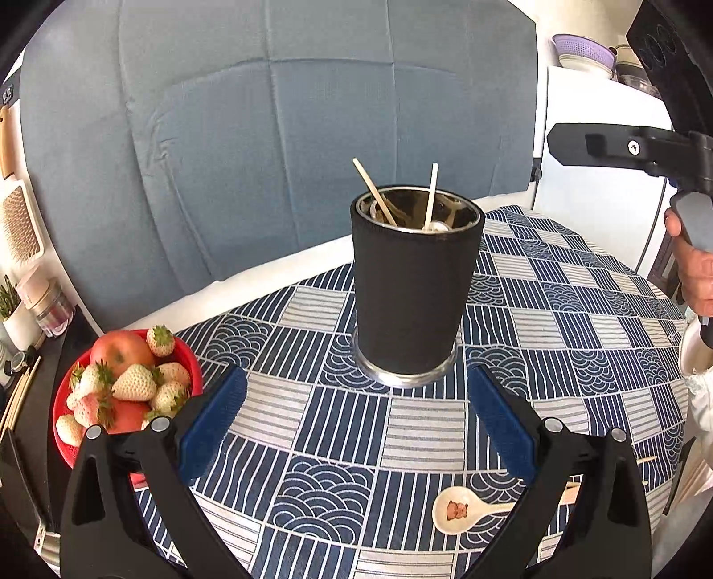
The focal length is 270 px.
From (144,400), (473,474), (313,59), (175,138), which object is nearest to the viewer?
(144,400)

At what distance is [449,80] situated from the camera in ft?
1.313

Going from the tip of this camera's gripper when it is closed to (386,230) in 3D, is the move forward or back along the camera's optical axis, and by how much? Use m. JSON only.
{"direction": "forward", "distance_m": 0.044}

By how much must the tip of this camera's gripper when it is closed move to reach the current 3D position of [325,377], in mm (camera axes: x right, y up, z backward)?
(-30, -55, -139)

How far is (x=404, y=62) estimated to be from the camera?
1.123 feet

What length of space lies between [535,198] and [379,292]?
93.6 cm

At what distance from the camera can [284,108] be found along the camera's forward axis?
30.7 cm

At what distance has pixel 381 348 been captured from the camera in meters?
0.247

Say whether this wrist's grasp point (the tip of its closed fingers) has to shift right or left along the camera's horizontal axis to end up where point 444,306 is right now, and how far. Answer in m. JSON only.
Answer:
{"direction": "right", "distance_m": 0.070}

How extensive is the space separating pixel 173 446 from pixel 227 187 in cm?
35.3

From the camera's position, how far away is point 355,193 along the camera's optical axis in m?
0.449

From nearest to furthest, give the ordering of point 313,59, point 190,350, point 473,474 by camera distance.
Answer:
point 473,474 < point 190,350 < point 313,59

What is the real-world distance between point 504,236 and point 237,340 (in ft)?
1.709

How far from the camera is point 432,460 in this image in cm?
19.5

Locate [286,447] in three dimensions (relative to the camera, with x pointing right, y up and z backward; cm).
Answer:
(-6.1, -14.0, -20.9)

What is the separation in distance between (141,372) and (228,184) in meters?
0.269

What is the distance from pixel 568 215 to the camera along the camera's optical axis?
2.332ft

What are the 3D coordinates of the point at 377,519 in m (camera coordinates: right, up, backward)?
(0.017, -0.177, -0.156)

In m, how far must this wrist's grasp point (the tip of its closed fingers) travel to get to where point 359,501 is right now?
0.139

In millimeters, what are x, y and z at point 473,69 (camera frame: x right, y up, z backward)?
(254, 475, -407)

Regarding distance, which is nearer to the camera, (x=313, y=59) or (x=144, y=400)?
(x=144, y=400)

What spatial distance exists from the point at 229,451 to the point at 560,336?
408 millimetres

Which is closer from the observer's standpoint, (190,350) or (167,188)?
(190,350)

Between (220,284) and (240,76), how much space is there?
313 millimetres

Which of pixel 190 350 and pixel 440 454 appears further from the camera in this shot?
pixel 190 350

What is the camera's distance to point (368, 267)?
0.665 ft

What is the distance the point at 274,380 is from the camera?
0.267 meters
